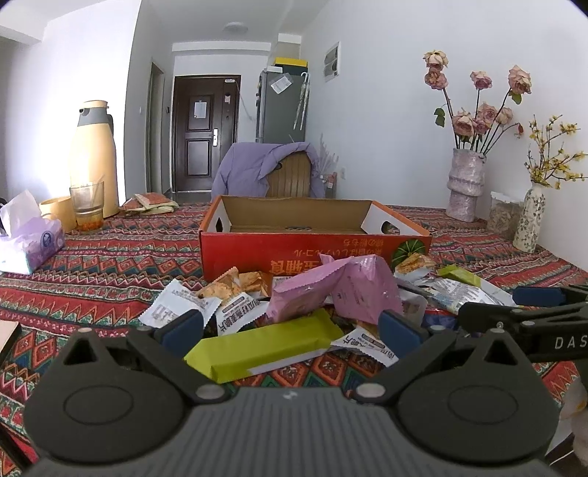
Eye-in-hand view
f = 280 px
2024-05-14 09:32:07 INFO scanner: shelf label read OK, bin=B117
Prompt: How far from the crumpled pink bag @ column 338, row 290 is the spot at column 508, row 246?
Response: 61.5 cm.

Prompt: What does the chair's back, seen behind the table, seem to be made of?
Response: Wood

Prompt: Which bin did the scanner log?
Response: The scanner logged bin B117.

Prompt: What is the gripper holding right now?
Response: Nothing, it looks empty.

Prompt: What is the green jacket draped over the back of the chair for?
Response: The cloth draped over the chair is purple-grey, not green, and its purpose isn't clear from the photo.

